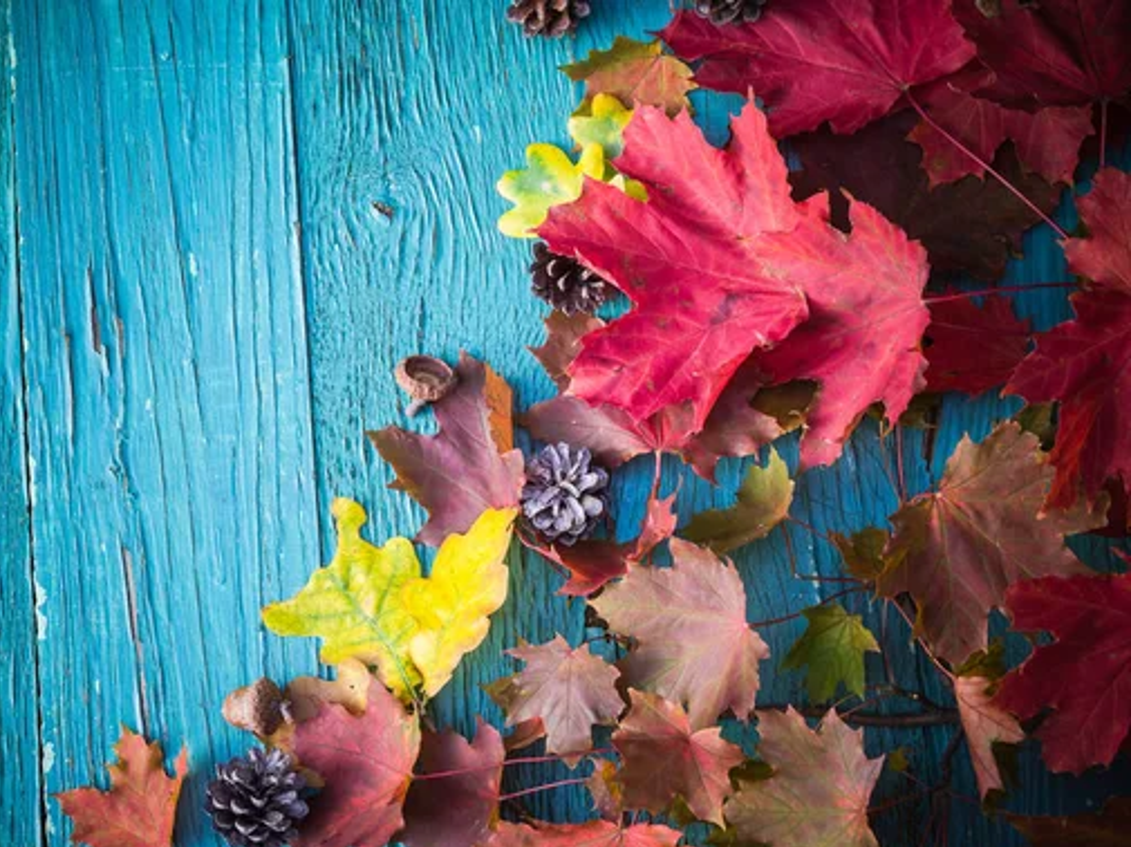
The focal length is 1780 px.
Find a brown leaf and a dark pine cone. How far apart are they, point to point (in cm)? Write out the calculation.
Brown leaf: at (979, 538), depth ≈ 57.0 cm
Dark pine cone: at (256, 801), depth ≈ 60.6 cm
Gap across the image ≈ 25.3 cm
Depth gap = 60.6 − 57.0 = 3.6 cm
Total distance = √(gap across the image² + depth gap²) = √(25.3² + 3.6²) = 25.6 cm
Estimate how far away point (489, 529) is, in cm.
60.3
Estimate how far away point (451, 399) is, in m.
0.633
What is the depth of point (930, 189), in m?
0.613
